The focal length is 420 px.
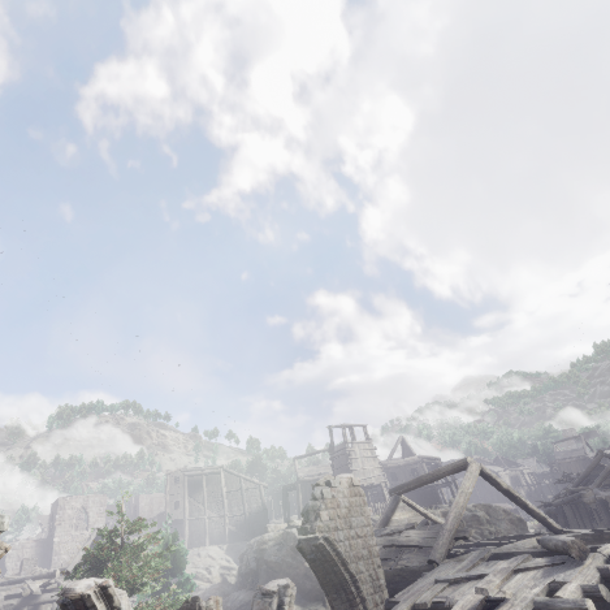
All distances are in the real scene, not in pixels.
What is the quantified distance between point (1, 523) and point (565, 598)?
10736 mm

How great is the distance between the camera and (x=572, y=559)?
418 inches

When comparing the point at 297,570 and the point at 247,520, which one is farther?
the point at 247,520

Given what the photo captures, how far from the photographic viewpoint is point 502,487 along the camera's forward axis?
17.9 metres

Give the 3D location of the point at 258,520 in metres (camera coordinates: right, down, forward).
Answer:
(-6.24, 27.29, 52.46)

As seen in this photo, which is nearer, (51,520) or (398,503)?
(398,503)

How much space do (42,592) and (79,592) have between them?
28.8 meters

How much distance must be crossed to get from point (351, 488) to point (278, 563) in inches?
701

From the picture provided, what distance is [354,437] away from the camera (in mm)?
44973

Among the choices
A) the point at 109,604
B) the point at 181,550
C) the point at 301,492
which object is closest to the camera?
the point at 109,604

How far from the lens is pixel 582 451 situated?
75.3 m

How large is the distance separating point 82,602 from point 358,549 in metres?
8.73

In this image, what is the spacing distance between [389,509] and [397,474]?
3118cm

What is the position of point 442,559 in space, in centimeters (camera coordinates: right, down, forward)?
(428, 817, 1386)

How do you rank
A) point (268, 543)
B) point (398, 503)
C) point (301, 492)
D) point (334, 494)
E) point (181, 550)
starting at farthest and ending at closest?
1. point (301, 492)
2. point (268, 543)
3. point (181, 550)
4. point (398, 503)
5. point (334, 494)

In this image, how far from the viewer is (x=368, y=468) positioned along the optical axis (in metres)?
40.7

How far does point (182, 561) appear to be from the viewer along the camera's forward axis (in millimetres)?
22961

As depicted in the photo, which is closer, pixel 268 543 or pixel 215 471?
pixel 268 543

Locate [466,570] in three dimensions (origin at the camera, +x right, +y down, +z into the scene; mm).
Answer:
(4343, 7348, 12035)

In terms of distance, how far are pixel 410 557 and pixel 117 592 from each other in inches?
427

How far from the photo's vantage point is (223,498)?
50964 mm

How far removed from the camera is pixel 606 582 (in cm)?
996

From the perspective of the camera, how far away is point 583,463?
243 ft
